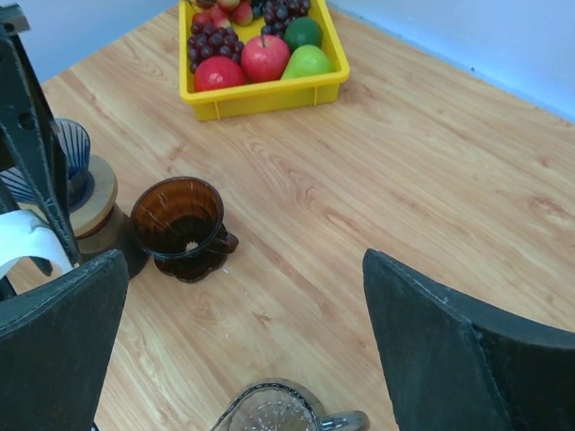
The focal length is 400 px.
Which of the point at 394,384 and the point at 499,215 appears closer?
the point at 394,384

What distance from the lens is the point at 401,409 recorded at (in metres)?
0.118

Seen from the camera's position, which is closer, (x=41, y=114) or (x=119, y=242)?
(x=41, y=114)

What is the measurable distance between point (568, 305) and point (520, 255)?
0.067 meters

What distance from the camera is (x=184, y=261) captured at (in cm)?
47.0

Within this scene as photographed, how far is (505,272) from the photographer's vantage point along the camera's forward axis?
48.5 centimetres

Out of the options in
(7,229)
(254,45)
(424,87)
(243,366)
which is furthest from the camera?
(424,87)

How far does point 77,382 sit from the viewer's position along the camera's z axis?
3.99 inches

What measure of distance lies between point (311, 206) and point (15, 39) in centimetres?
39.4

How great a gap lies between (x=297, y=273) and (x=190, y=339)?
0.145 metres

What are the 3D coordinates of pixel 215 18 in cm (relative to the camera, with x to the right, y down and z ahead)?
(-13.0, -35.1, 70.3)

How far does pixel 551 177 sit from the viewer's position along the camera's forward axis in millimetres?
553

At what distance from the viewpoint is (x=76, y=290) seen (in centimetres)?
10.1

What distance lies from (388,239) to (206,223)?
223 mm

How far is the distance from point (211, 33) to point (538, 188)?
1.732ft

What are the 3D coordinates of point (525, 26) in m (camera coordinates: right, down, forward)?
(0.329, -0.263, 0.590)

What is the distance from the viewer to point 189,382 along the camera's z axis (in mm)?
422

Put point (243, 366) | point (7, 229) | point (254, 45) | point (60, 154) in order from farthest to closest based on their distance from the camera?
point (254, 45) → point (243, 366) → point (60, 154) → point (7, 229)

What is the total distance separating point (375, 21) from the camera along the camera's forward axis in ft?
2.479

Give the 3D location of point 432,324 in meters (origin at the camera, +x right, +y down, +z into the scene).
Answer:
(0.033, 0.025, 0.098)

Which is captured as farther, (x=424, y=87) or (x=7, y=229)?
(x=424, y=87)

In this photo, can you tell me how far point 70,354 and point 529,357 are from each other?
0.098 m

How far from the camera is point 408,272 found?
119 mm
